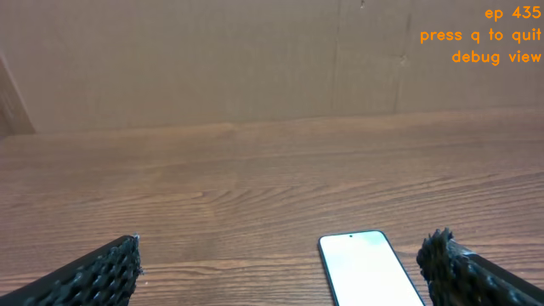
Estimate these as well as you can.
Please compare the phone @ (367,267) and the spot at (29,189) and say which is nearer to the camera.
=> the phone @ (367,267)
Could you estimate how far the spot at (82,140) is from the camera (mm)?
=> 573 mm
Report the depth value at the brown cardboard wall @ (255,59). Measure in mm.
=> 563 mm
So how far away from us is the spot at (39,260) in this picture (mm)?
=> 307 mm
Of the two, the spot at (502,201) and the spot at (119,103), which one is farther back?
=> the spot at (119,103)
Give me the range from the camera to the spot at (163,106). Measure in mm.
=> 598 mm
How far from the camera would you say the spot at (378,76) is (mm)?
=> 592 mm
